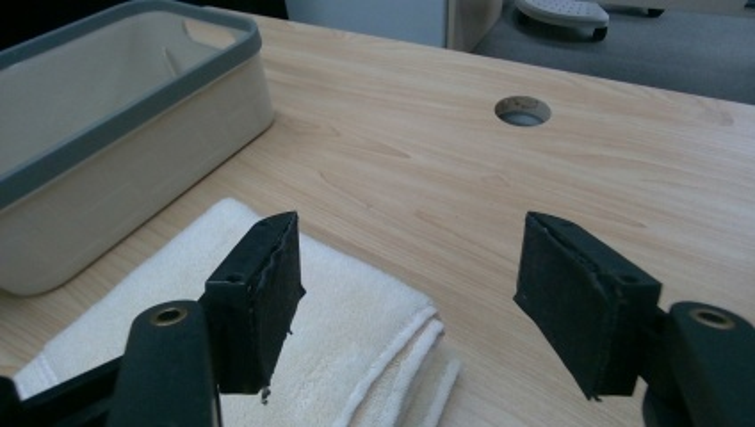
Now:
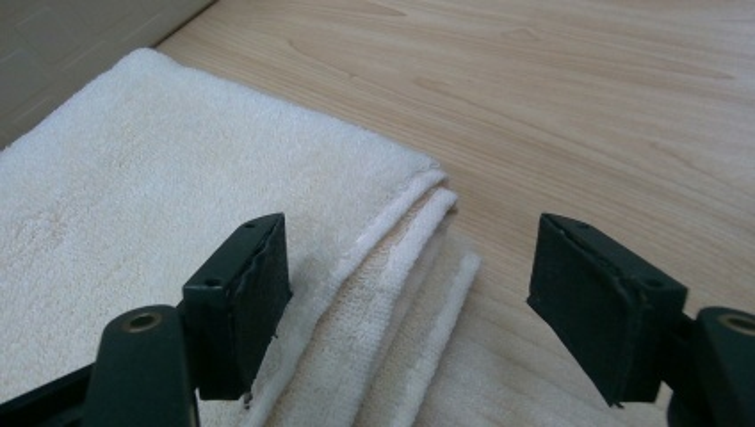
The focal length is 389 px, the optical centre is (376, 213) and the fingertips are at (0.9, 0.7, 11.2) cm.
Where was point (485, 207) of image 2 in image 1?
[466, 320]
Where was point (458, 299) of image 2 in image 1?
[444, 393]
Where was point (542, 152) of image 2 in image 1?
[508, 278]
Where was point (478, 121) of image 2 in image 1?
[462, 251]
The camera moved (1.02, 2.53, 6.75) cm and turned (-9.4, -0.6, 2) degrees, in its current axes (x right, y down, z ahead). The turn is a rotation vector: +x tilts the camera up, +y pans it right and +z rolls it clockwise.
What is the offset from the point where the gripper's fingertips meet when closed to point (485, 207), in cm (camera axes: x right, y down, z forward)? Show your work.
In image 1: (466, 320)
Lens distortion: small
Corrected for the turn = (466, 320) rotated by (9.4, 0.6, -2) degrees = (470, 251)
Parallax in y = 251 − 207 = 44 px
Pixels from centre = 251 − 213 = 38 px
Depth = (focal length × move down − pixels from centre × move ahead) ÷ parallax = (389 × 2.53 − 38 × 6.75) ÷ 44 = (984.17 − 256.5) ÷ 44 = 727.67 ÷ 44 = 16.5 cm
Right of the camera = (x − centre x) × depth ÷ focal length = (485 − 376) × 16.5 ÷ 389 = 4.6 cm
Down from the camera = (y − centre y) × depth ÷ focal length = (207 − 213) × 16.5 ÷ 389 = -0.3 cm
From the fingertips = (right, down, depth) − fingertips = (4.6, -0.3, 16.5) − (0.9, 0.7, 11.2) = (3.7, -1.0, 5.3) cm
Would the fingertips close on that exact spot? no
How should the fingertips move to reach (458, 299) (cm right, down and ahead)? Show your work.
In image 1: (444, 393)
Lens distortion: small, but the parallax is too slight for a reliable depth
Depth by eye ≈ 12.2 cm
Right of the camera = (x − centre x) × depth ÷ focal length = (458 − 376) × 12.2 ÷ 389 = 2.6 cm
Down from the camera = (y − centre y) × depth ÷ focal length = (299 − 213) × 12.2 ÷ 389 = 2.7 cm
From the fingertips = (right, down, depth) − fingertips = (2.6, 2.7, 12.2) − (0.9, 0.7, 11.2) = (1.7, 2.0, 1.0) cm
Would the fingertips close on that exact spot? no
